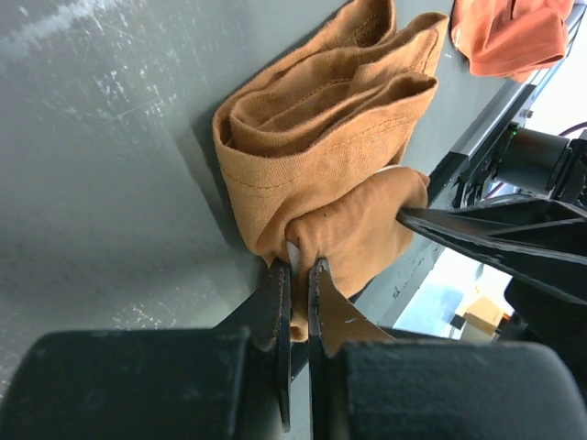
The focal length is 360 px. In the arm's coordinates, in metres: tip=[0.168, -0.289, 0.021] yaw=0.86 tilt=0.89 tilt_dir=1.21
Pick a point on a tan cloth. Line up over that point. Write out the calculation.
Tan cloth: pixel (304, 137)
Where the gripper would land: (274, 251)
Offset right in the picture ≈ -0.005 m (measured in the arm's xy plane; from this camera angle, the point appears right of the landing spot)
Offset up in the picture ≈ 0.060 m
Picture right, in the arm's axes = (cos(yaw), sin(yaw)) = (cos(0.86), sin(0.86)) = (0.652, 0.758)
Picture up, in the arm's axes = (-sin(yaw), cos(yaw)) = (-0.758, 0.652)
Move = offset right × picture right + offset up × picture up = -0.005 × (0.652, 0.758) + 0.060 × (-0.758, 0.652) = (-0.049, 0.035) m
New position = tip + move = (0.168, -0.289) + (-0.049, 0.035) = (0.119, -0.254) m
Distance to move = √((-0.049)² + 0.035²) = 0.060 m
Lined up before the move (within 0.02 m)? 0.060 ≥ 0.02, so no
